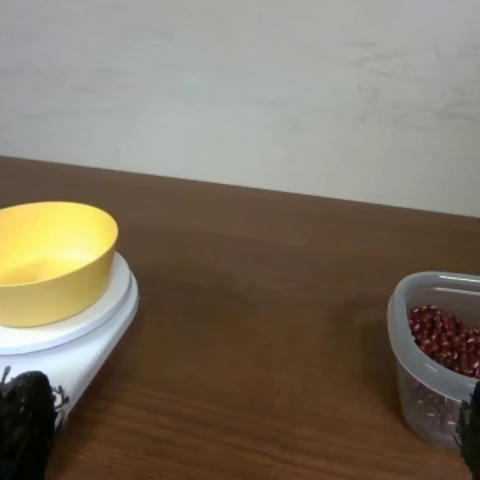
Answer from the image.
Operator: In a left-to-right scan of the image, is the bowl at <26, 258> met before or after the midpoint?
Robot: Before
Operator: If something struck the bowl at <26, 258> on its left as seen in the photo, would the bowl at <26, 258> move toward the edge or the middle of the frame?
Robot: The middle
